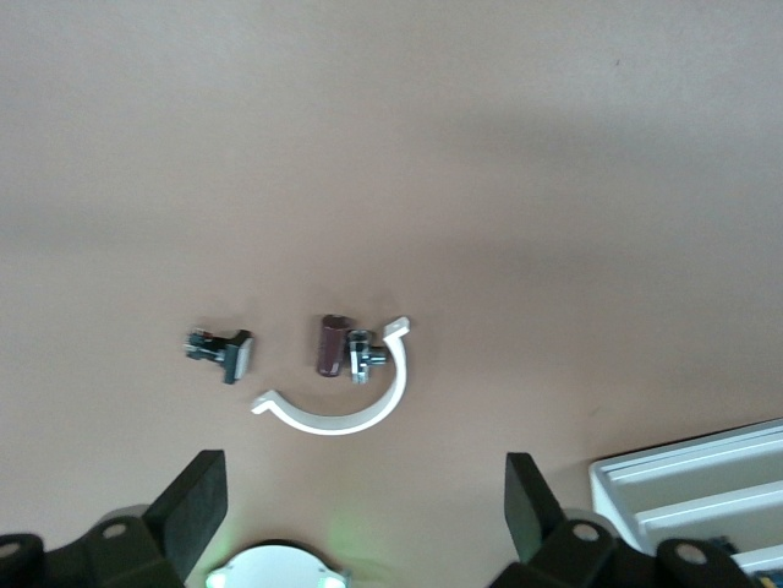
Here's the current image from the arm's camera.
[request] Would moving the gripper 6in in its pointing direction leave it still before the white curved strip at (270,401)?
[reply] yes
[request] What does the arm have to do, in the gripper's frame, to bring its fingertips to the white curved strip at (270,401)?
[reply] 5.0in left / 3.2in down / 13.9in forward
